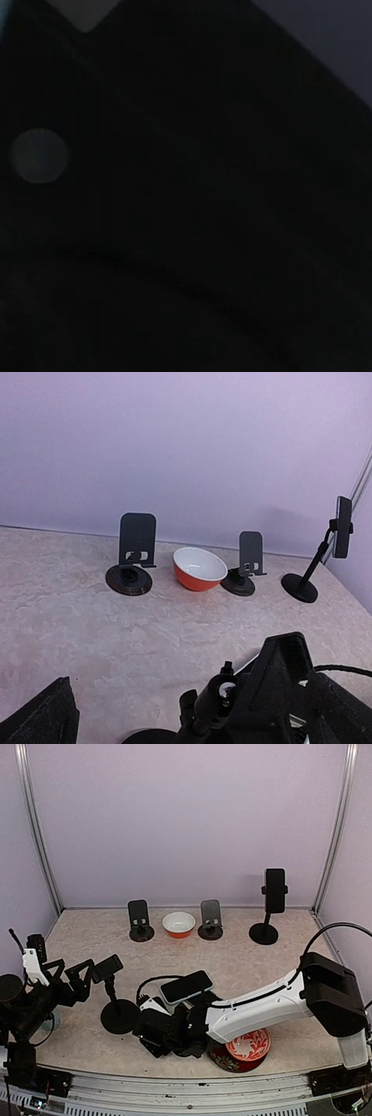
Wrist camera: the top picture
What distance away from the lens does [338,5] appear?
130 millimetres

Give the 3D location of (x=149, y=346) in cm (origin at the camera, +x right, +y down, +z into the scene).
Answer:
(-0.5, 2.1, 10.7)

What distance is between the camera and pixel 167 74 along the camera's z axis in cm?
11.8

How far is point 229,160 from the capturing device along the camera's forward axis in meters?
0.117

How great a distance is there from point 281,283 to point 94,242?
2.8cm

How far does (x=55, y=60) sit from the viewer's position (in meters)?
0.113

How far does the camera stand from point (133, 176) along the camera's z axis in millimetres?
112

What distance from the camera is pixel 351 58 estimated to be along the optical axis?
0.420 ft

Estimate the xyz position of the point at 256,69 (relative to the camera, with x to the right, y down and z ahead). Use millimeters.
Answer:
(11, -18, 122)

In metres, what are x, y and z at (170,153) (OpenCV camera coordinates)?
(-0.002, -0.005, 0.114)

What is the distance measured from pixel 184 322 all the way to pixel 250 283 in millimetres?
11

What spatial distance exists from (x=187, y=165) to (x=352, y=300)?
0.032m

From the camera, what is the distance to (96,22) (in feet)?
0.382

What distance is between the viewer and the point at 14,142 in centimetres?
10.8

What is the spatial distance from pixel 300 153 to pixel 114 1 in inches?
1.44

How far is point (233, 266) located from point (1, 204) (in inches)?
1.32

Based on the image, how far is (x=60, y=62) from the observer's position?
0.372 feet
